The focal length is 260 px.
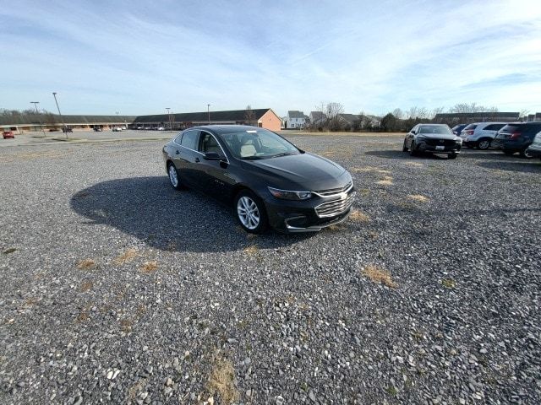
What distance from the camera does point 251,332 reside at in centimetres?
225

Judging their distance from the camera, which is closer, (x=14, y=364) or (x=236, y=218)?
(x=14, y=364)

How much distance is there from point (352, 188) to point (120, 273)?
3.39m

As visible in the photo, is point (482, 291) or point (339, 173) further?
point (339, 173)

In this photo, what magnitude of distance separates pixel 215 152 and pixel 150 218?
1691 mm

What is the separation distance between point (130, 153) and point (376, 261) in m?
15.9

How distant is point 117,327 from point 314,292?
1877 millimetres

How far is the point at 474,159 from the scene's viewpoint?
11398 mm

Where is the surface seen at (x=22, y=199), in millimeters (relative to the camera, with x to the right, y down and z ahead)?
(-5645, -67, 5918)

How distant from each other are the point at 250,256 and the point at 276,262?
38 cm

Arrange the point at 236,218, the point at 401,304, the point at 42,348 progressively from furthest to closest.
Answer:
the point at 236,218 → the point at 401,304 → the point at 42,348

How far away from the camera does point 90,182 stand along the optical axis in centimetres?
740

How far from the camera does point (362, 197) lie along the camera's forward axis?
230 inches

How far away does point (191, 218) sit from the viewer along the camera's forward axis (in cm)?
464

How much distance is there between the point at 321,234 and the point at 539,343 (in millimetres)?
2461

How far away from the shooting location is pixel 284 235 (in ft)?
13.1

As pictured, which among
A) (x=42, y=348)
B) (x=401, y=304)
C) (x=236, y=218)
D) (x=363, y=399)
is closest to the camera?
(x=363, y=399)

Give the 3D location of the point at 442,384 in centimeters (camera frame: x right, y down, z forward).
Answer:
(121, 128, 183)

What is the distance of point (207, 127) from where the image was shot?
5277 mm

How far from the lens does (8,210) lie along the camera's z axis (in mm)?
5211

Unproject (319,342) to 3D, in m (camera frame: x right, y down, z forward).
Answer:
(0.41, 1.17, 2.16)

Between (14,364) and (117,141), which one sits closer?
(14,364)

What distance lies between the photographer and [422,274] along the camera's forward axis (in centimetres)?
305
